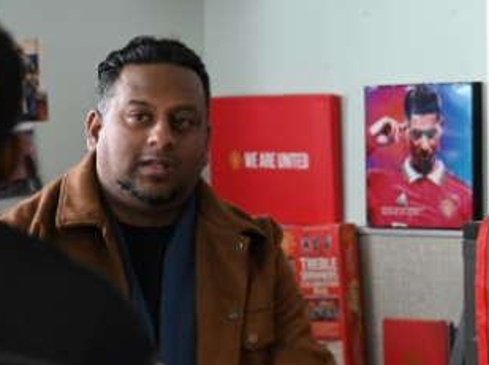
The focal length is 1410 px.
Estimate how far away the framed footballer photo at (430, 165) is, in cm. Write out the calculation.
Endpoints: (423, 83), (423, 228)
True span ~ 33.5 cm
Span in pixels = 228 - 83 = 145 px
Depth = focal length * true span / span in pixels = 1410 * 33.5 / 145 = 325.8 cm
